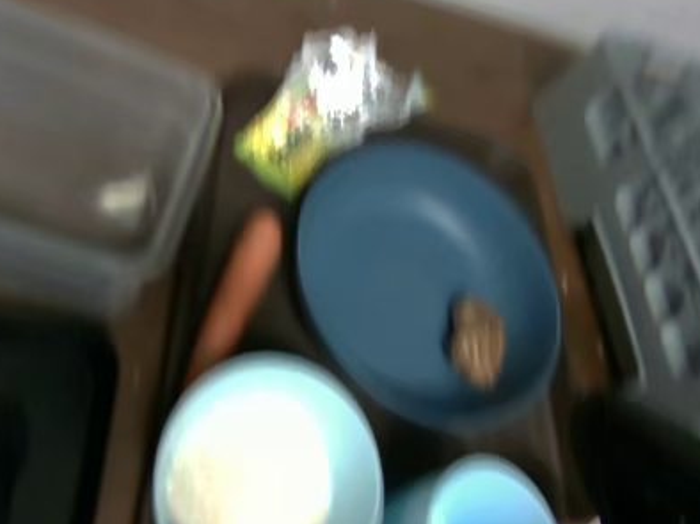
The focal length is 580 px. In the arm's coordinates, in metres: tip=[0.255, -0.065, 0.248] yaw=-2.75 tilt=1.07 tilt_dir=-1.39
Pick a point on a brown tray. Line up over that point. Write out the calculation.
Brown tray: pixel (420, 450)
Where the gripper would land: (119, 522)
Gap right in the picture ≈ 0.182 m
Gap up in the picture ≈ 0.049 m
Picture right, in the arm's axes = (cos(yaw), sin(yaw)) = (cos(-2.75), sin(-2.75)) = (-0.924, -0.382)
Picture up, in the arm's axes = (-sin(yaw), cos(yaw)) = (0.382, -0.924)
Move = gap right · picture right + gap up · picture up = 0.182 · (-0.924, -0.382) + 0.049 · (0.382, -0.924) = (-0.149, -0.115) m
Target = tip + move = (0.255, -0.065) + (-0.149, -0.115) = (0.106, -0.180) m
Distance to move = √((-0.149)² + (-0.115)²) = 0.188 m
Lined up before the move (within 0.02 m)? 0.188 ≥ 0.02, so no
